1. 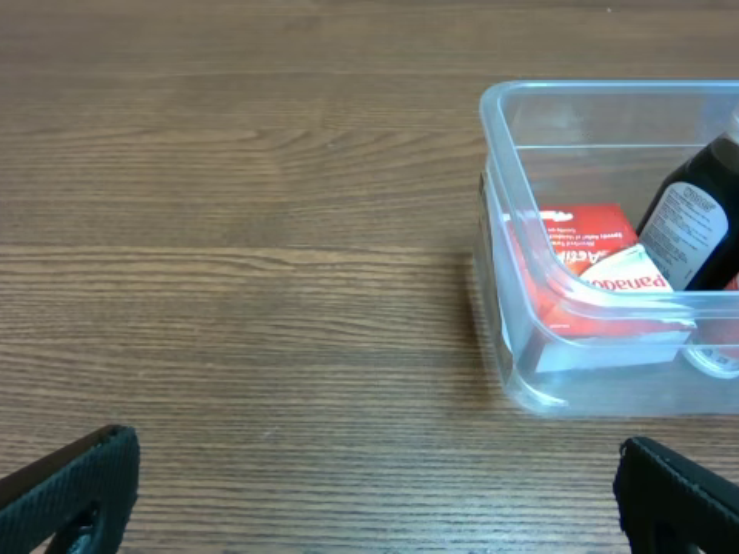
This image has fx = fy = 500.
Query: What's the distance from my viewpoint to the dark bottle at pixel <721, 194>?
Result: 22.2 cm
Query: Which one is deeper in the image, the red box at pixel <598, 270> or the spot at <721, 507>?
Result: The red box at pixel <598, 270>
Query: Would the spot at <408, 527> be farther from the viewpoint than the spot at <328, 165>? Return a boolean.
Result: False
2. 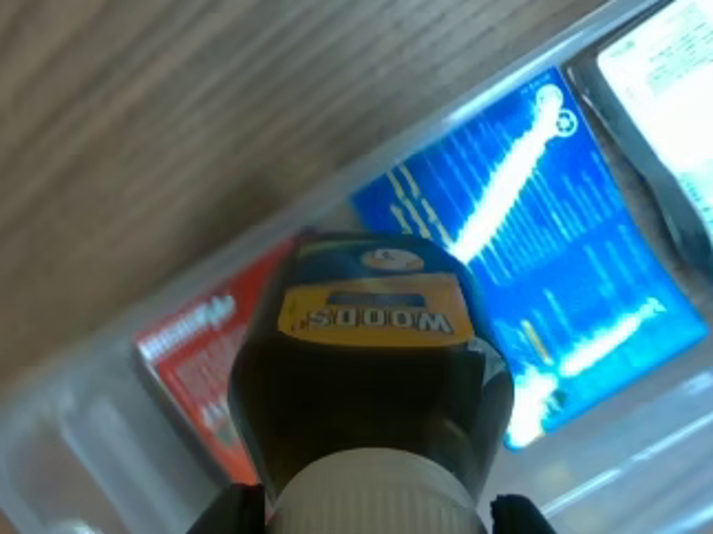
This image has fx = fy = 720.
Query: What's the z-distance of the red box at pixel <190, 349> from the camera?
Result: 25.1 cm
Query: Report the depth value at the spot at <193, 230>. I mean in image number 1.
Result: 30.6 cm
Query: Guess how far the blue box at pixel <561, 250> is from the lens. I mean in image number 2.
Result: 23.8 cm
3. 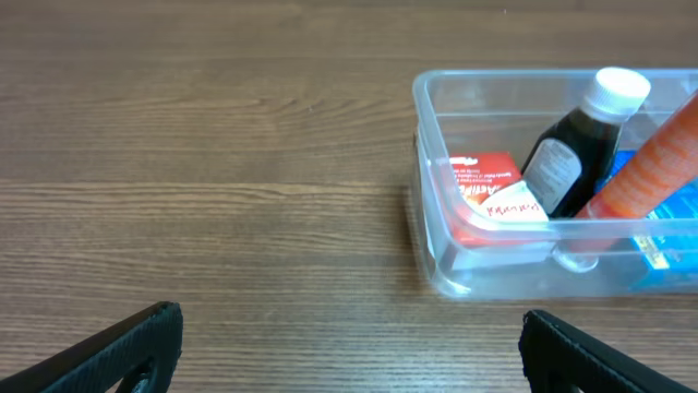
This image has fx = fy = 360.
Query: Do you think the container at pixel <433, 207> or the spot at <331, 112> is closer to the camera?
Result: The container at pixel <433, 207>
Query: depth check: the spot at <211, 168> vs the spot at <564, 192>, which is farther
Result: The spot at <211, 168>
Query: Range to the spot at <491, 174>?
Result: 27.3 cm
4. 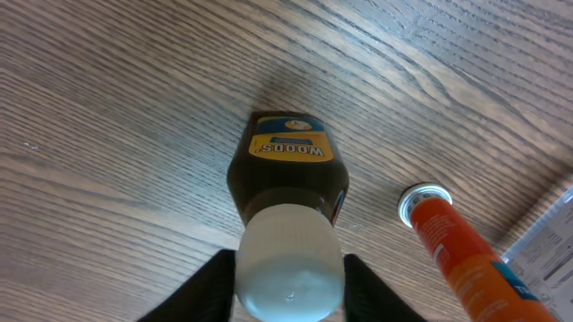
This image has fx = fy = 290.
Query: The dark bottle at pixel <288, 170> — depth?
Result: 11.0 cm
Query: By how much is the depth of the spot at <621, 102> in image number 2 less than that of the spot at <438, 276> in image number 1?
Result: 6.2 cm
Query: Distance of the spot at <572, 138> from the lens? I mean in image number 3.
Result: 23.4 cm
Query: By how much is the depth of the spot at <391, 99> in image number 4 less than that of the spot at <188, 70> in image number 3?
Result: 24.6 cm
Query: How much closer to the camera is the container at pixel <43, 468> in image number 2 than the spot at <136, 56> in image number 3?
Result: 12.4 cm
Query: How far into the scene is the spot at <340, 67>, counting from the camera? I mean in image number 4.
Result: 15.8 cm
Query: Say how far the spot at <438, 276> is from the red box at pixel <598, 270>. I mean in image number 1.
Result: 8.4 cm
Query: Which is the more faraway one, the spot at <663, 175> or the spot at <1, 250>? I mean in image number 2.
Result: The spot at <1, 250>
